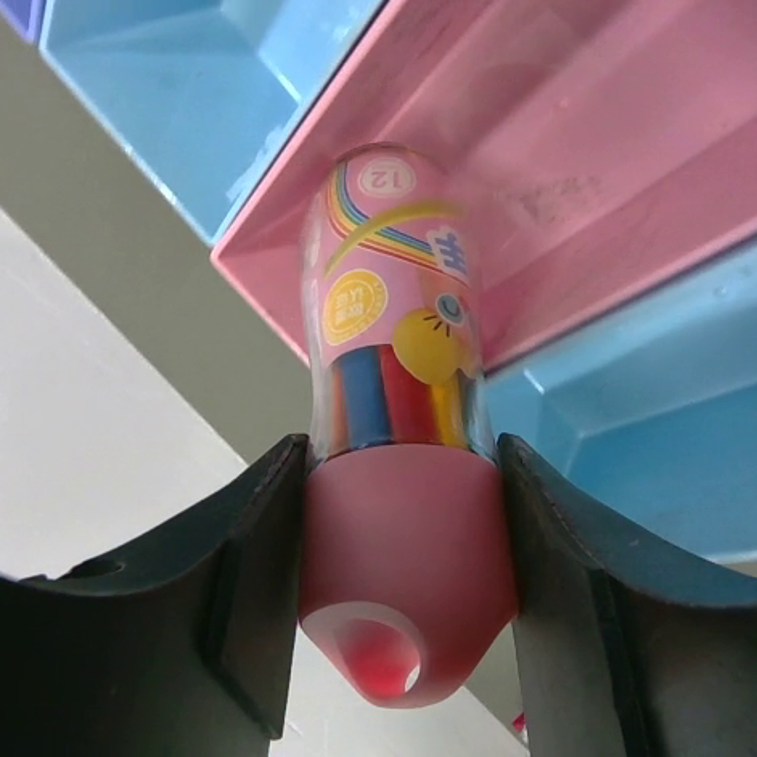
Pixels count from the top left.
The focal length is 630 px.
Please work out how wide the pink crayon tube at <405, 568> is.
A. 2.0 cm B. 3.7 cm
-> B
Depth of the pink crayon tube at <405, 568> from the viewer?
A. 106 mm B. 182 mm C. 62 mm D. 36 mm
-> A
